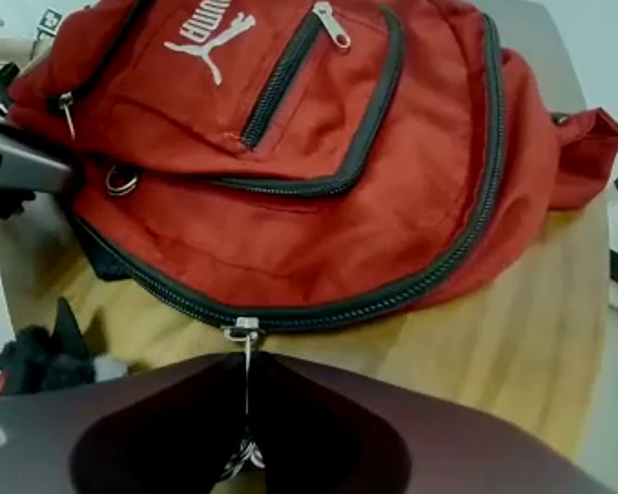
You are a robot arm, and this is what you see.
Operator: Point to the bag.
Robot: (x=453, y=219)
